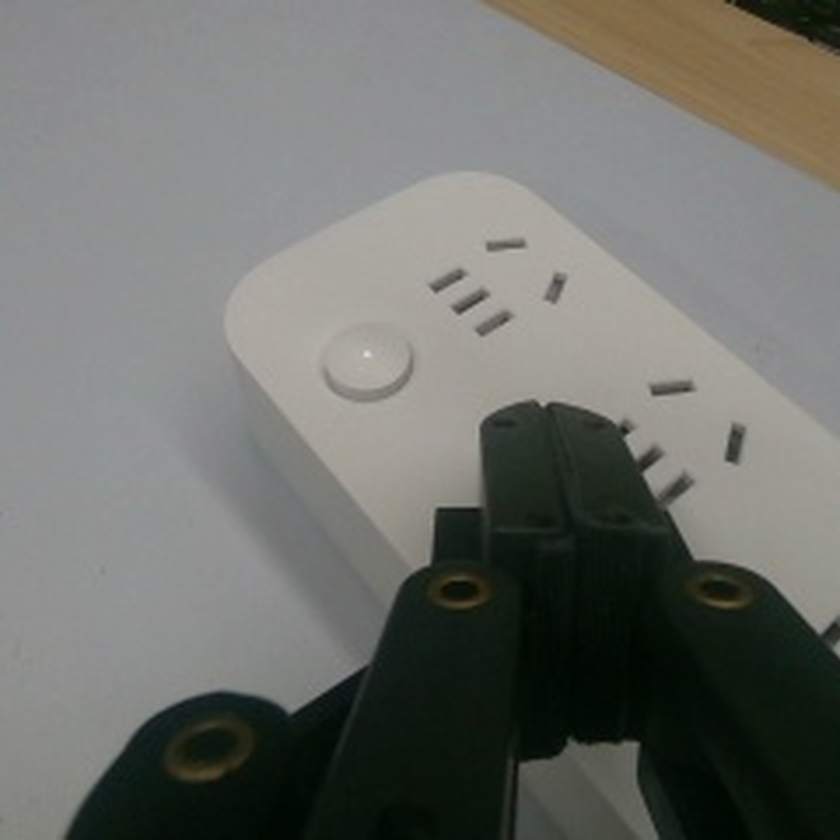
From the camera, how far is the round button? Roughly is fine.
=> About 5 inches
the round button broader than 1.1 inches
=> No
